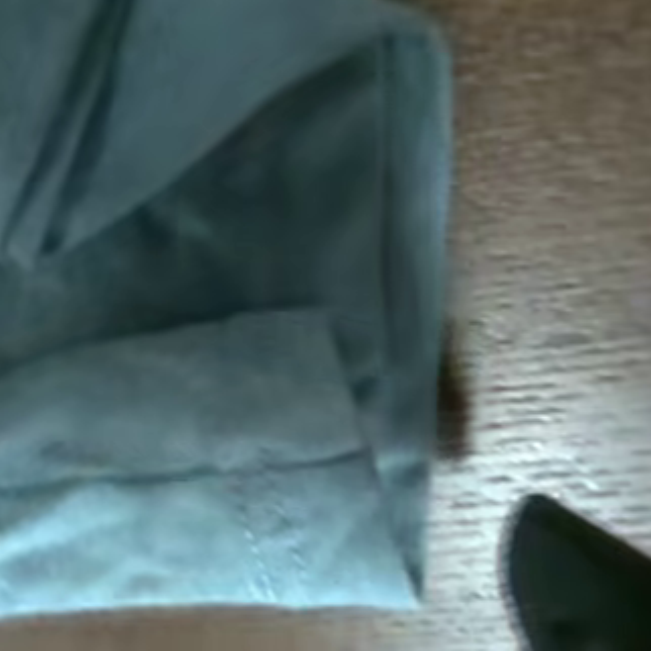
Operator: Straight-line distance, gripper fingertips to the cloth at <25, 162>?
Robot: Roughly 2.3 in.
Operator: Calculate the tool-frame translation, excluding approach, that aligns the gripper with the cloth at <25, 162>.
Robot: Left 1.1 in / up 2.0 in.
